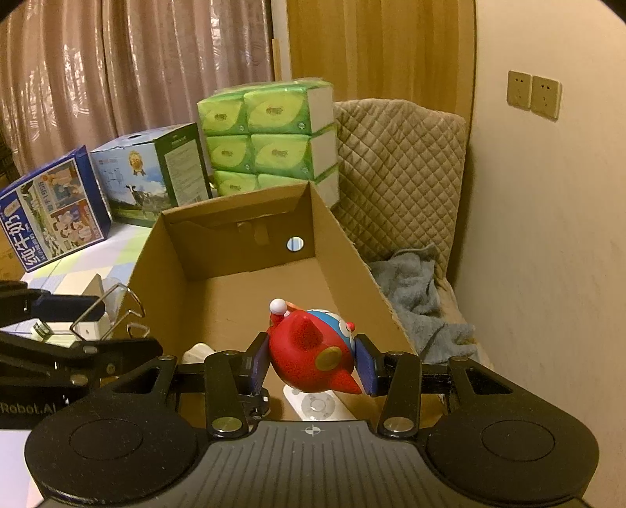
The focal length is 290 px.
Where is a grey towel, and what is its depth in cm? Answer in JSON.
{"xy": [405, 279], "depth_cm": 73.1}
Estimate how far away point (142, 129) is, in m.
1.191
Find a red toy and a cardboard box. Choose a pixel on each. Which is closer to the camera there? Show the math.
Red toy: at (312, 344), depth ≈ 11.5 cm
Cardboard box: at (153, 172), depth ≈ 47.0 cm
Comparison: 11.5 < 47.0
Answer: red toy
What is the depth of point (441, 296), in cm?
78.6
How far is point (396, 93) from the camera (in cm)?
60.6
